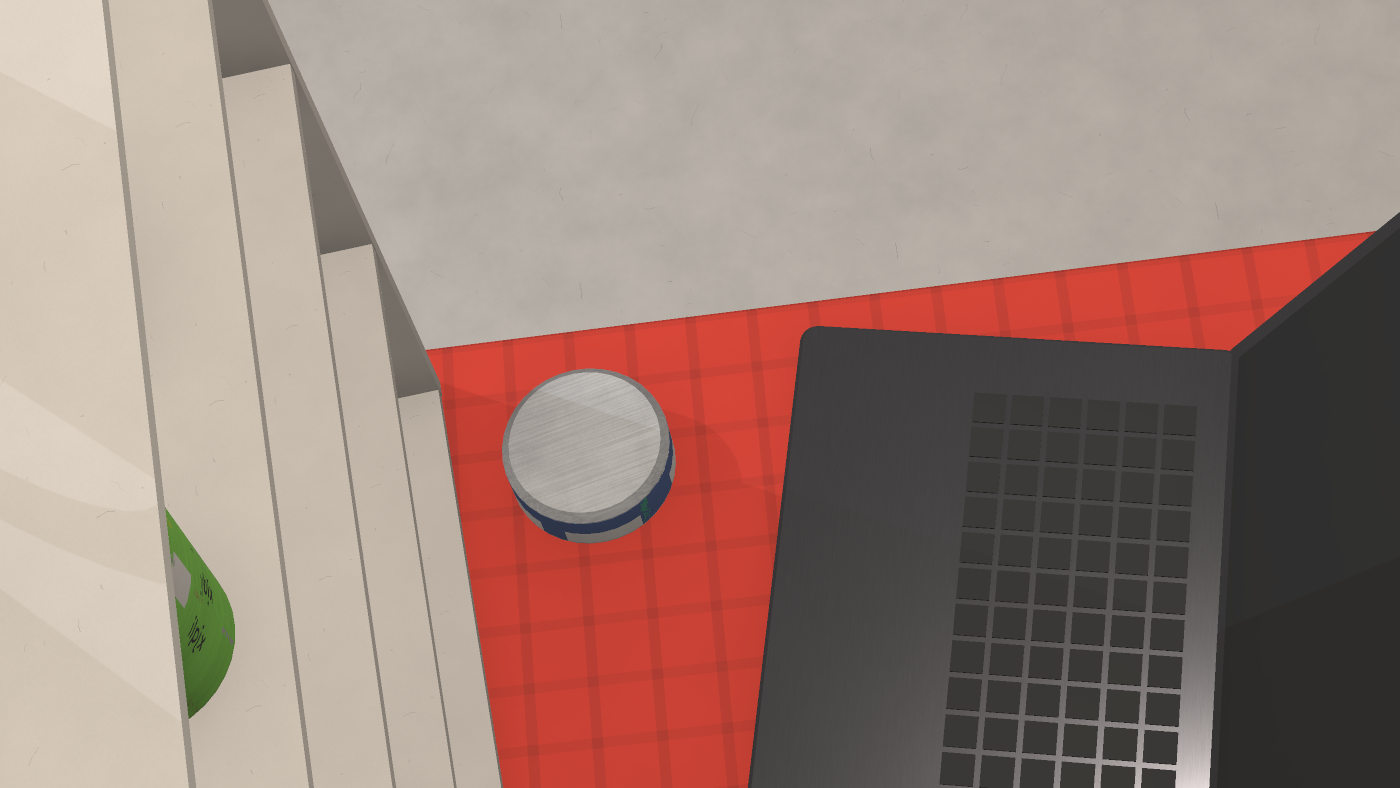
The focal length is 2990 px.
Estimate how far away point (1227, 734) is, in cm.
140.6
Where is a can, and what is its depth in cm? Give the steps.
Pixel: (589, 455)
Endpoints: (564, 373), (613, 539)
Size in the image = sqrt((613 - 564)^2 + (539 - 373)^2) = 173 px
Actual size: about 8.8 cm
Depth = focal length * actual size / size in the image = 2990 * 8.8 / 173 = 152.1 cm
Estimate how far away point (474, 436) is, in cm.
154.7
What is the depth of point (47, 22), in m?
0.883
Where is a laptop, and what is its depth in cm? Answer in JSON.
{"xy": [1094, 557], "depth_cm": 146.7}
